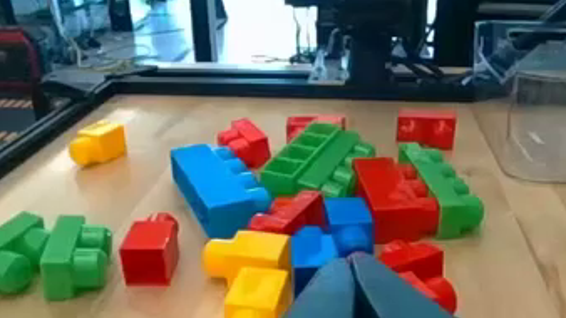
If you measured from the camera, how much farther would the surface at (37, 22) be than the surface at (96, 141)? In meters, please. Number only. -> 3.961
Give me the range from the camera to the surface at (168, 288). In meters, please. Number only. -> 0.380
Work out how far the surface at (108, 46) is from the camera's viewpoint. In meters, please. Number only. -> 4.567
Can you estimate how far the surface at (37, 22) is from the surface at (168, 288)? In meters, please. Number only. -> 4.724
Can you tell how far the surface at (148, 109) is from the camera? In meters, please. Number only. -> 0.732
